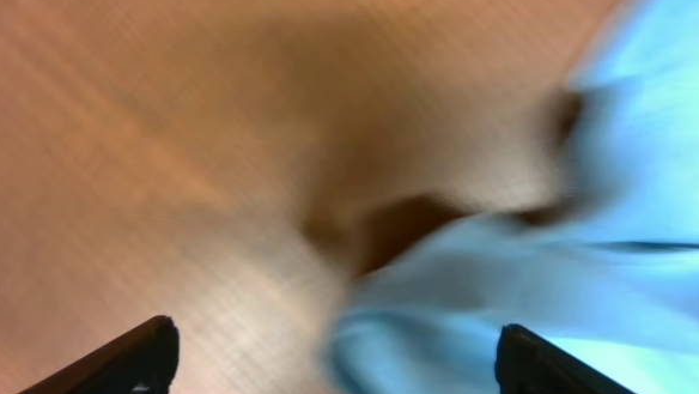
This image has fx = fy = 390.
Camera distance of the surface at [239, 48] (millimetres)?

136 millimetres

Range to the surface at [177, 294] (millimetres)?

149 millimetres

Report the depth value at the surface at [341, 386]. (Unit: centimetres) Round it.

14 centimetres

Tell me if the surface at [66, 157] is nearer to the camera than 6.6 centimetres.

no

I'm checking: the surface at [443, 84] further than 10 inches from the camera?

no

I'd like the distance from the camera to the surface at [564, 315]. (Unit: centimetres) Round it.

13 centimetres

